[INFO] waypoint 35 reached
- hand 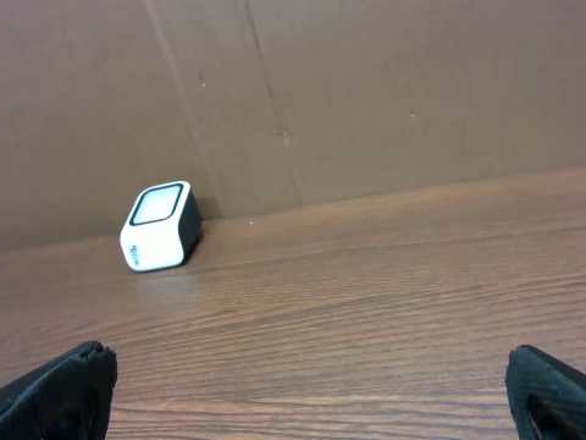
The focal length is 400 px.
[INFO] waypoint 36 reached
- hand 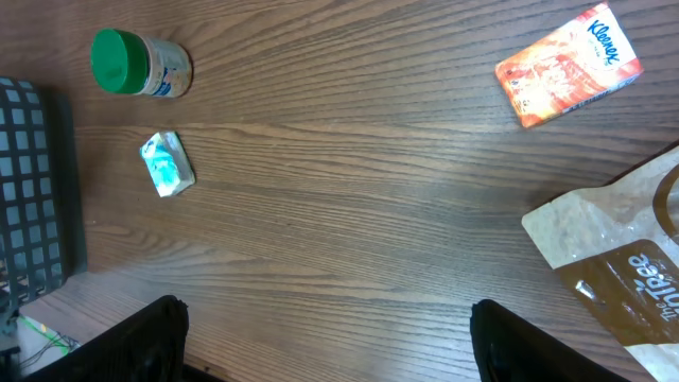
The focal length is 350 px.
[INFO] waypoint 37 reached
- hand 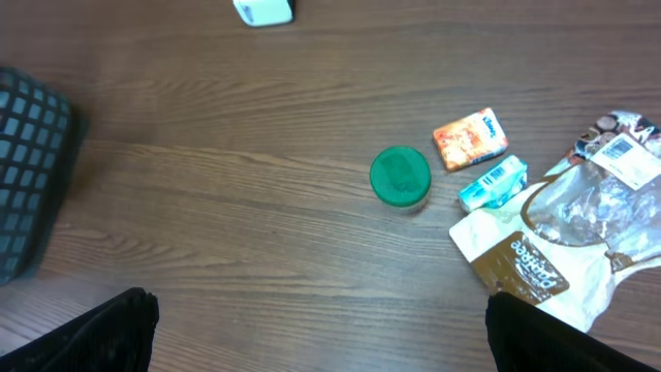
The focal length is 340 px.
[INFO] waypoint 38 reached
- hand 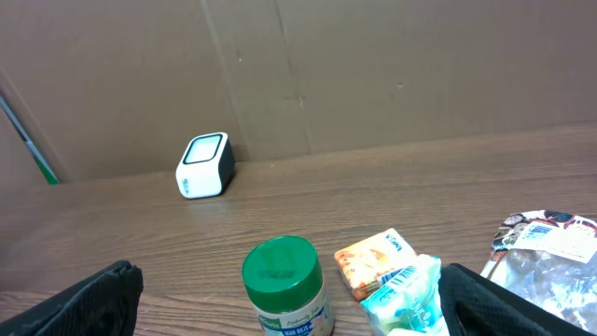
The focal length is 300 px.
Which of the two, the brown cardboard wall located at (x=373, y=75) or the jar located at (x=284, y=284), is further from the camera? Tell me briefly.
It's the brown cardboard wall.
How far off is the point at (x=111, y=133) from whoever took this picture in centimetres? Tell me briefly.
It's roughly 78.3 cm from the lens.
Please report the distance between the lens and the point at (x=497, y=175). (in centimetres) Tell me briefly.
Close to 43.0 cm.
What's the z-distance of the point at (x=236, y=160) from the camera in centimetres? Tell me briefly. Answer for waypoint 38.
Somewhere near 71.3 cm.
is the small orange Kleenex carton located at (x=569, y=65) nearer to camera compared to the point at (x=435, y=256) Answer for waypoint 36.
yes
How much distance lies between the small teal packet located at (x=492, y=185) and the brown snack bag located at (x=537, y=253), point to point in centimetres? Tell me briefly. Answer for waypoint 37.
Around 8.1 cm, point to point.
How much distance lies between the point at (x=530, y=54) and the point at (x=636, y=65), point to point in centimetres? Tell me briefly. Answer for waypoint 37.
It comes to 11.3 cm.
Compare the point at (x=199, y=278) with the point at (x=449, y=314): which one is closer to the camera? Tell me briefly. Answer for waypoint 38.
The point at (x=449, y=314), by the look of it.
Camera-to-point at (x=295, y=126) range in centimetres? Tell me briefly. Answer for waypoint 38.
The camera is 63.8 cm from the point at (x=295, y=126).
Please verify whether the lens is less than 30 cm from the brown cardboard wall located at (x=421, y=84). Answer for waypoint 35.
no
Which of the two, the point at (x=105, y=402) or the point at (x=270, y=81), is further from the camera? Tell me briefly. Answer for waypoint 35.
The point at (x=270, y=81) is further.
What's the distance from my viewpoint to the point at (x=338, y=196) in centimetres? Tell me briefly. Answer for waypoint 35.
The depth is 63.8 cm.
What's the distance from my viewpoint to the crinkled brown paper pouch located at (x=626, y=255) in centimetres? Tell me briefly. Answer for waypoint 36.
21.8 cm or so.
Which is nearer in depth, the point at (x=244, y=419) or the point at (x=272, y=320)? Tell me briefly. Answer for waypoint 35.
That's the point at (x=244, y=419).
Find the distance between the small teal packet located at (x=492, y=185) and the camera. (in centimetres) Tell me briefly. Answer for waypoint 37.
That's 36.5 cm.
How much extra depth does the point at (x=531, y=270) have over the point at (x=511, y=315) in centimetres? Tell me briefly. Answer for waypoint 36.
20.8 cm, approximately.
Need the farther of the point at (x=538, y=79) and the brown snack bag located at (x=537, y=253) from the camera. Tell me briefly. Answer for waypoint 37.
The farther one is the point at (x=538, y=79).
